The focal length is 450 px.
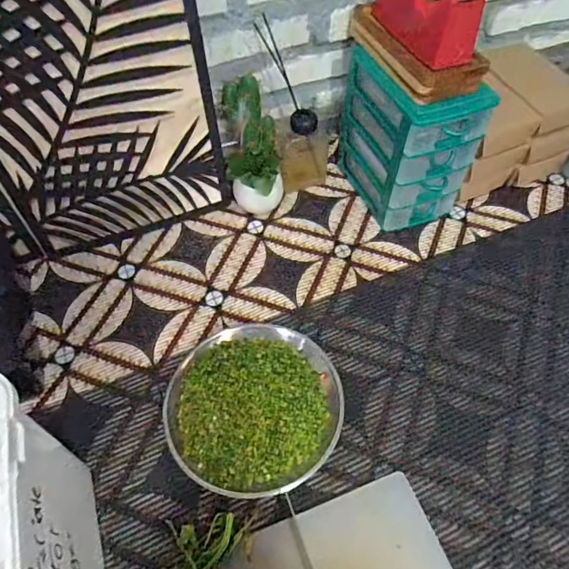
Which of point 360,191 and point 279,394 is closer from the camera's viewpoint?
point 279,394

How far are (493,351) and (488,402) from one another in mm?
73

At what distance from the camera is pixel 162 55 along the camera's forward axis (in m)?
0.567

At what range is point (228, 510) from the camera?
1.591ft

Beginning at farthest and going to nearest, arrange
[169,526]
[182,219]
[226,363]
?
[182,219], [226,363], [169,526]

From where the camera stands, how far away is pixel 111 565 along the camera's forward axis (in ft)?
1.526

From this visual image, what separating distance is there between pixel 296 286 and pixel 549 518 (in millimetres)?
415

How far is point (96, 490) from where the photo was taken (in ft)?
1.661

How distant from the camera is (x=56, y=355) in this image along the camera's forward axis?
0.609 metres

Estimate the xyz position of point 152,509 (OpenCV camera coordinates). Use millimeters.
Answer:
(-145, 247, 495)

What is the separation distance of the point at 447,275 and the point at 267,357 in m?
0.300

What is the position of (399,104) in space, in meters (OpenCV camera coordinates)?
(0.151, -0.236, 0.593)

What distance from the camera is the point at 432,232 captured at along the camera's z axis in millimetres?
725

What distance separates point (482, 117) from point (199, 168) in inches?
16.19

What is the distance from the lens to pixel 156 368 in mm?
599

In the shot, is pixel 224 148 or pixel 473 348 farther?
pixel 224 148

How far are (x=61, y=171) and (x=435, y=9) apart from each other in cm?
52.2

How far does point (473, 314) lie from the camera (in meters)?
0.630

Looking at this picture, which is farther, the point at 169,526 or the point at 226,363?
the point at 226,363

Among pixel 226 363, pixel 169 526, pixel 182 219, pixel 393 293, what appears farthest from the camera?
pixel 182 219

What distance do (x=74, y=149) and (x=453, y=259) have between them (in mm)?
557

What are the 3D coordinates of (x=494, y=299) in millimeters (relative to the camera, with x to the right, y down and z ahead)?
(301, 21, 645)

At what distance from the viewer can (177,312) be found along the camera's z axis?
64.8cm
